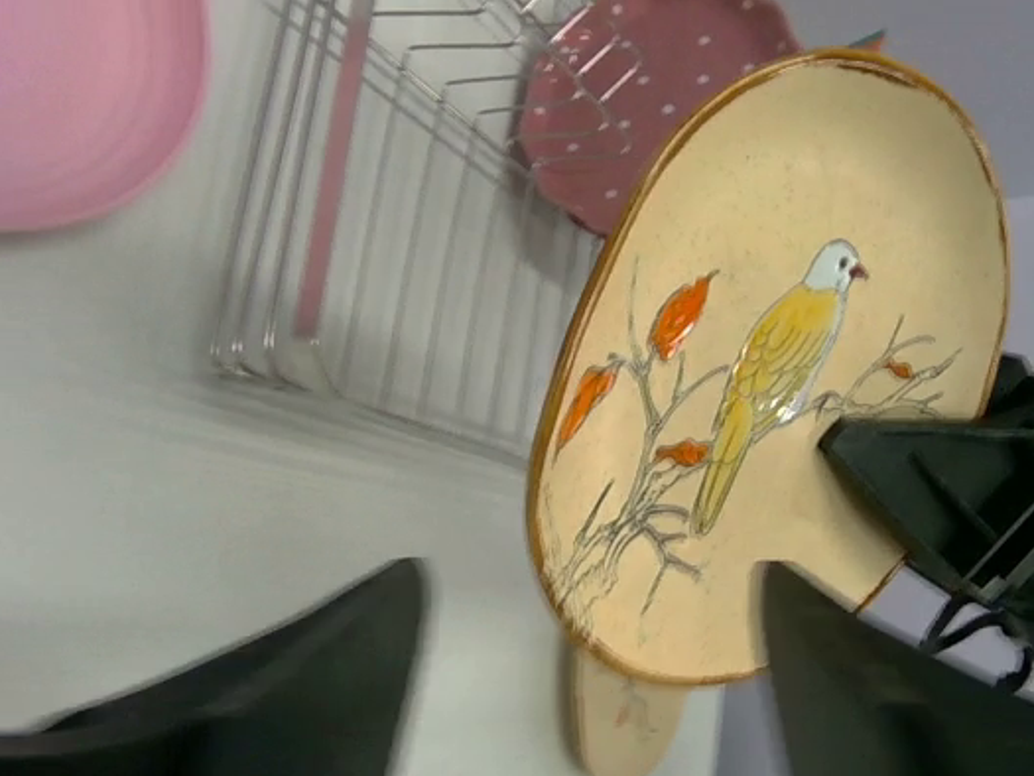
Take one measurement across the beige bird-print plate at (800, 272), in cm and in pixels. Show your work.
Real span ≈ 18.8 cm
Edge pixels: (613, 664), (927, 79)
Apparent span = sqrt((927 - 613)^2 + (664 - 79)^2) = 664 px
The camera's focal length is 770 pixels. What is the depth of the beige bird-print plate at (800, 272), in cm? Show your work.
Depth = focal length * real span / apparent span = 770 * 18.8 / 664 = 21.8 cm
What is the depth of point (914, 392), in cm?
27.5
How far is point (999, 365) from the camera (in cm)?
31.7
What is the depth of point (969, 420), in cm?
28.8
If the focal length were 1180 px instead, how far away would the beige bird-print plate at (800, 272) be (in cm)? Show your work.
Depth = focal length * real span / apparent span = 1180 * 18.8 / 664 = 33.4 cm
